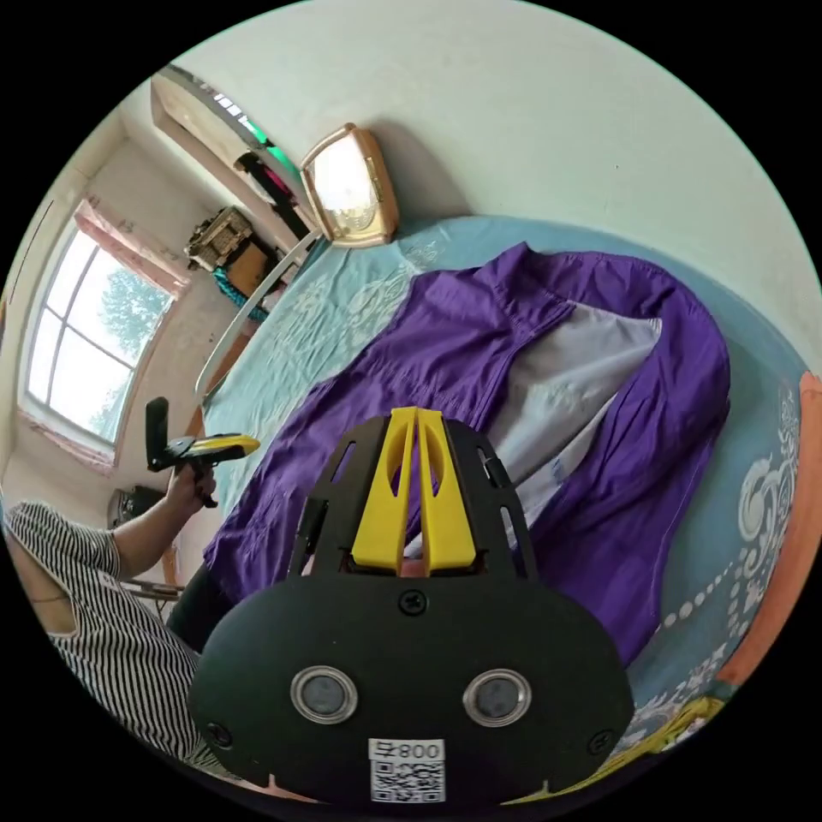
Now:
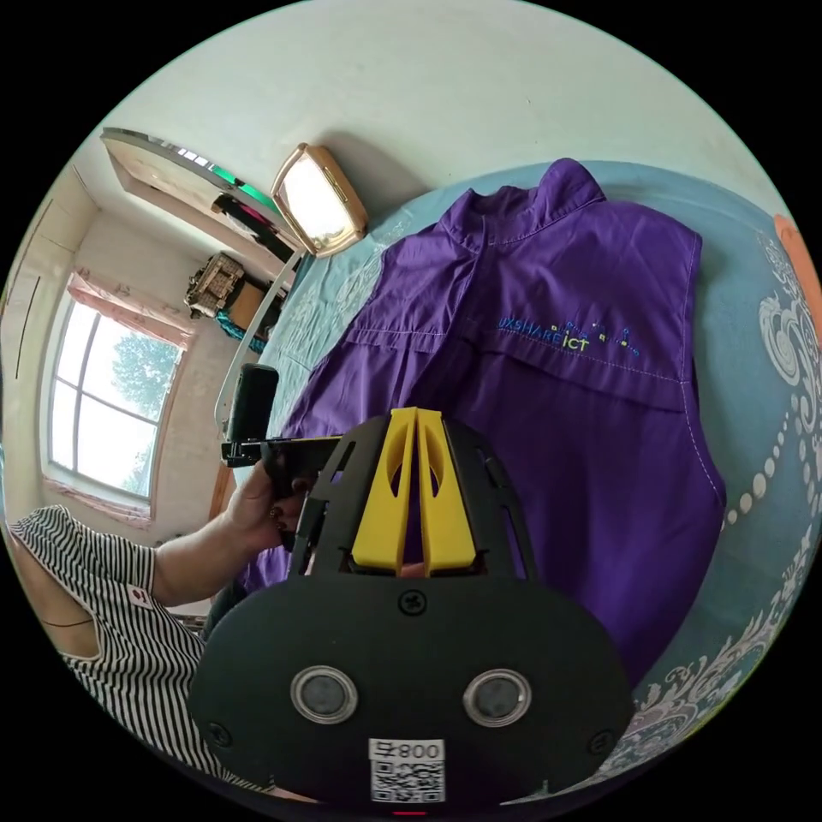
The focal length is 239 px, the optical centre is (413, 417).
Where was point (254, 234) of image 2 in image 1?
[273, 202]
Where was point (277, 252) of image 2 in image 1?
[292, 226]
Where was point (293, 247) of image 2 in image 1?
[310, 225]
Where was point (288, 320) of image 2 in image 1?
[289, 306]
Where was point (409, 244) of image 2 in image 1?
[443, 281]
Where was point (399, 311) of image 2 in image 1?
[421, 359]
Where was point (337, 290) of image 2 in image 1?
[351, 297]
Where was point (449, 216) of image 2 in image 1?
[495, 267]
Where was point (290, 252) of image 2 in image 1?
[306, 230]
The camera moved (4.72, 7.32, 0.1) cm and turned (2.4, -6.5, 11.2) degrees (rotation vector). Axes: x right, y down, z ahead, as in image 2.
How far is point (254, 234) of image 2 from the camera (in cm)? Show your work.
In image 1: (273, 202)
Lens distortion: too large to triangulate
Estimated depth ≈ 61.9 cm
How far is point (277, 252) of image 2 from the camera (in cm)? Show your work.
In image 1: (292, 226)
Lens distortion: too large to triangulate
Estimated depth ≈ 72.2 cm
